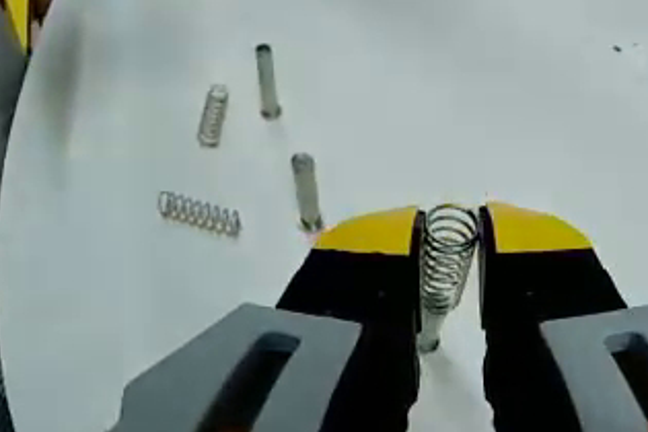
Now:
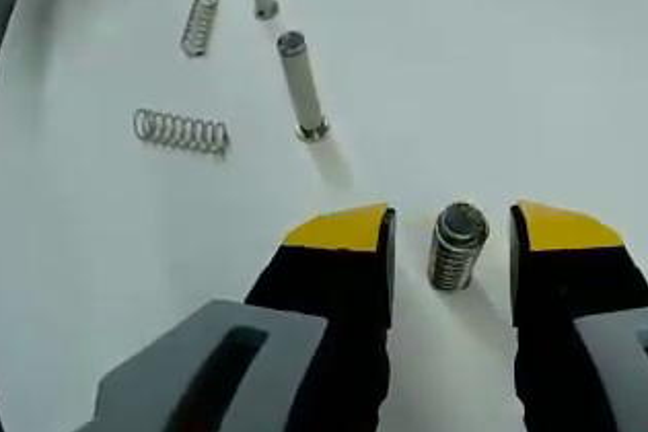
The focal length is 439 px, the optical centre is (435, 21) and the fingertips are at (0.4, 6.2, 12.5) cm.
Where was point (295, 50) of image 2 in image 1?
[305, 166]
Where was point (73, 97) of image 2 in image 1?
[95, 166]
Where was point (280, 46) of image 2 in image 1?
[293, 165]
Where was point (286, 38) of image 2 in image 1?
[299, 157]
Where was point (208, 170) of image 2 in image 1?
[221, 248]
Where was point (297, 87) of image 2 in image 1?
[302, 189]
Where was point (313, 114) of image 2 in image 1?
[312, 210]
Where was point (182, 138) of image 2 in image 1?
[199, 219]
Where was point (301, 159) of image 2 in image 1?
[301, 245]
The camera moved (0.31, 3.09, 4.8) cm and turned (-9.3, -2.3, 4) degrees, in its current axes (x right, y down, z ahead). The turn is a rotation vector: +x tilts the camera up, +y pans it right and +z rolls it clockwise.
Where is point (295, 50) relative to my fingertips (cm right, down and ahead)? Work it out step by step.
Match in image 1: (305, 166)
Lens distortion: too large to triangulate
Depth by eye ≈ 16.3 cm
Right of the camera ≈ -5.4 cm
Down from the camera ≈ 1.1 cm
From the fingertips = (right, down, depth) − fingertips = (-5.4, 1.1, 16.3) − (0.4, 6.2, 12.5) = (-5.8, -5.1, 3.8) cm
Would closing now pinch that exact spot? no
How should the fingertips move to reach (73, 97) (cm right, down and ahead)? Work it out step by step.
Match in image 1: (95, 166)
Lens distortion: too large to triangulate
Depth by eye ≈ 19.6 cm
Right of the camera ≈ -22.1 cm
Down from the camera ≈ 4.7 cm
From the fingertips = (right, down, depth) − fingertips = (-22.1, 4.7, 19.6) − (0.4, 6.2, 12.5) = (-22.5, -1.5, 7.1) cm
Would closing now pinch that exact spot? no
